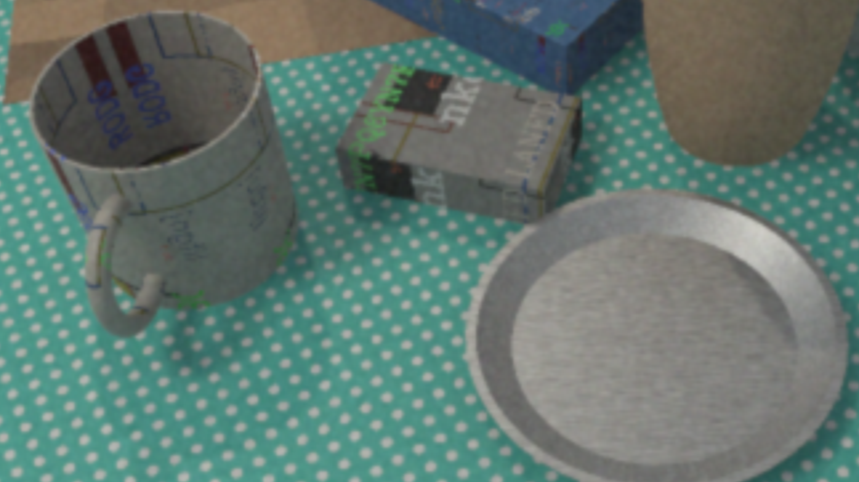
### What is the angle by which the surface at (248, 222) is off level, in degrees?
approximately 89°

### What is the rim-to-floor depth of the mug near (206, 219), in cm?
approximately 8.5 cm

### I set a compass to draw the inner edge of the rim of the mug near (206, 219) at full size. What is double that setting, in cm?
approximately 9.2 cm

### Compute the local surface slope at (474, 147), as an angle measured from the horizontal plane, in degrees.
approximately 0°

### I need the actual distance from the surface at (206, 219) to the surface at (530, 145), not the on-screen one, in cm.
approximately 14.9 cm

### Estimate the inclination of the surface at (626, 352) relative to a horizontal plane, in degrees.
approximately 0°

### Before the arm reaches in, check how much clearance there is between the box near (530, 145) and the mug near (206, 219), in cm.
approximately 2.3 cm

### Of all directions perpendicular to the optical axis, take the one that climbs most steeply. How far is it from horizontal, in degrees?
approximately 41°

